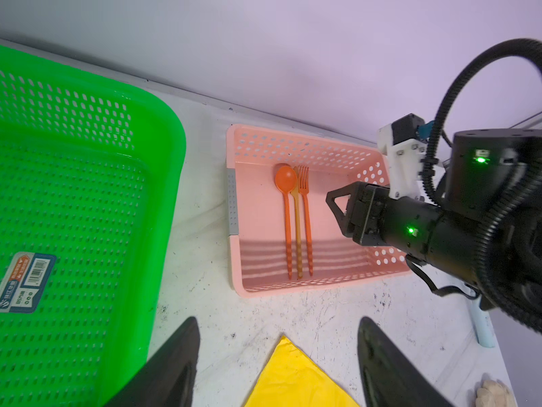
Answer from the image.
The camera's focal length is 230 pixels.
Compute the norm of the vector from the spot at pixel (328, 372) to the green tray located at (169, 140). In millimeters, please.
369 mm
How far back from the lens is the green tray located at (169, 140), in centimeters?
26.6 cm
